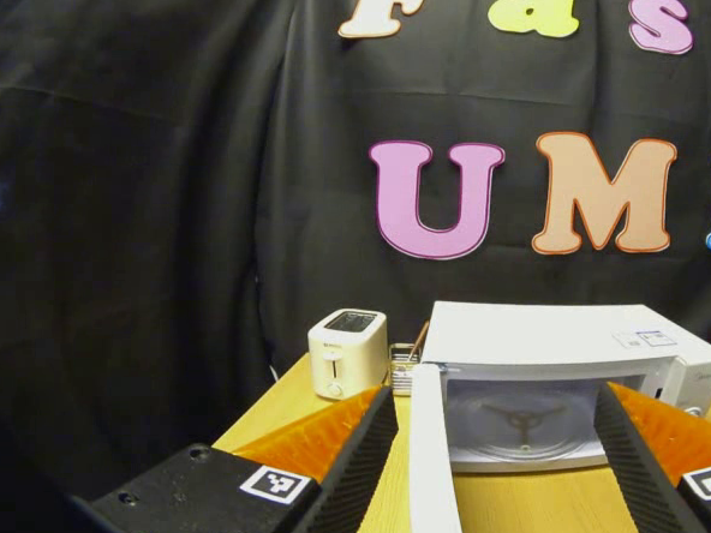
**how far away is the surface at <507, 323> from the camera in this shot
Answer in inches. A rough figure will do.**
The depth is 23 inches.

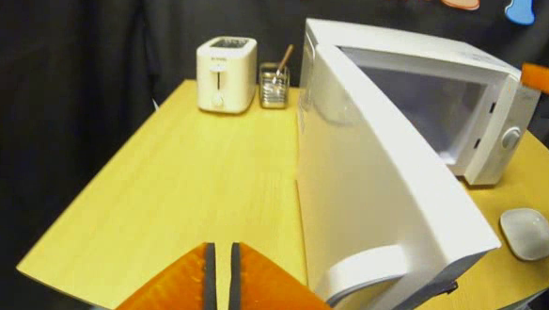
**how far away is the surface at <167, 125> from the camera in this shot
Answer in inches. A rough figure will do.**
The depth is 25 inches.

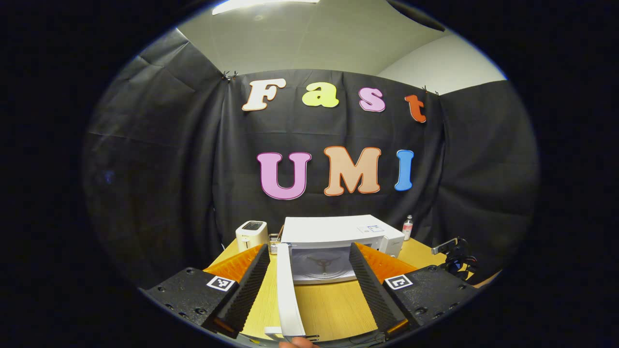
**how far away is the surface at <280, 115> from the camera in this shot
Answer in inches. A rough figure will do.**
The depth is 36 inches.

